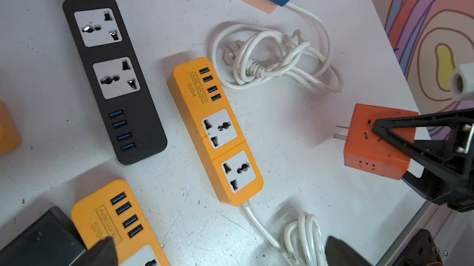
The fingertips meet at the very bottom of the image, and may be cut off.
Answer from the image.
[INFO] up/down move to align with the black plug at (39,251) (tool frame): 0.07 m down
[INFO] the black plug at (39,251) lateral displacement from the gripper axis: 0.14 m to the left
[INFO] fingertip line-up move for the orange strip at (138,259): 0.07 m to the left; 0.10 m down
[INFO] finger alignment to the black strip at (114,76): 0.10 m to the left; 0.03 m up
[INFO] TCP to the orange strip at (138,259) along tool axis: 0.06 m
